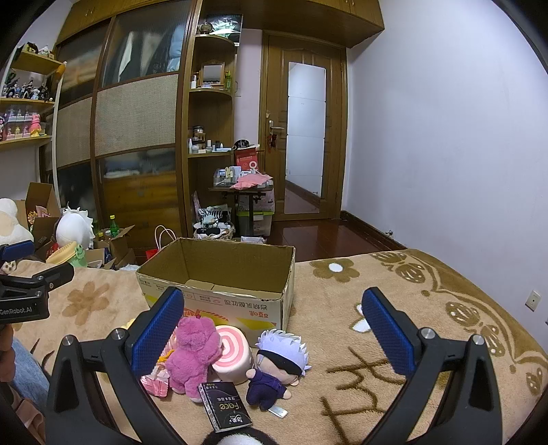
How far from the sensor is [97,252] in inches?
29.75

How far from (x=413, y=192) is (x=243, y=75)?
1.737 meters

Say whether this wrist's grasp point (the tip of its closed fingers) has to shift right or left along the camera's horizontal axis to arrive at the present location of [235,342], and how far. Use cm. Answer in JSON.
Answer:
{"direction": "left", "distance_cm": 5.1}

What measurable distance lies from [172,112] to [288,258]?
1.215 m

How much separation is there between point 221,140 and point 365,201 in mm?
1403

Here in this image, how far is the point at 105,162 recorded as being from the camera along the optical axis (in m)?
1.098

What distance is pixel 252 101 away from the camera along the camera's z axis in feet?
5.447

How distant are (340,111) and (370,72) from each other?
0.556m

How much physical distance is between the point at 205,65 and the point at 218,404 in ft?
5.719

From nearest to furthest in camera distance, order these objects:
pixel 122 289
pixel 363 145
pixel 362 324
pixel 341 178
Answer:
pixel 362 324 → pixel 122 289 → pixel 363 145 → pixel 341 178

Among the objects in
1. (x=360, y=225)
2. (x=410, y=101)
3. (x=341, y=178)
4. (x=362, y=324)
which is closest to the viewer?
(x=362, y=324)

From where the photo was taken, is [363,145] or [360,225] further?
[360,225]

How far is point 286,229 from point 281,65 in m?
1.619

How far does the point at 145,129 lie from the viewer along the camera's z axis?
1050 mm

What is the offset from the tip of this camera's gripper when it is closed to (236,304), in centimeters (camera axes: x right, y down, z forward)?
(-4.8, 6.2, 12.6)

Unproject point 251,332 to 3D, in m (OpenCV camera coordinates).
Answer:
(-0.030, 0.149, 0.273)

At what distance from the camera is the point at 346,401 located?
0.616 ft

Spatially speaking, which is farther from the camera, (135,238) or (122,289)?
(135,238)

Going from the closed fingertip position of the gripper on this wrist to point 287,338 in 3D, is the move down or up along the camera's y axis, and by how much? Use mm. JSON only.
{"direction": "down", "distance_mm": 108}

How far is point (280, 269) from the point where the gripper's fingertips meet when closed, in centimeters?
26.0

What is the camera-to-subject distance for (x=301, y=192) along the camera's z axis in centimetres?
213.3

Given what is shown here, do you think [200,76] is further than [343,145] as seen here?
No

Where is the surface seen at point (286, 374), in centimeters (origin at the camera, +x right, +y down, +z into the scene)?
(1.6, 18.0, 21.3)

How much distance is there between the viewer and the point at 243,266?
0.400 m

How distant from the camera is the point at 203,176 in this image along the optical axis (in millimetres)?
1446

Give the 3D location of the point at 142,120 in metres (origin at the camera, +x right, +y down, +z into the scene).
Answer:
(-0.828, -0.675, 1.021)

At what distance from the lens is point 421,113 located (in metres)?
1.048
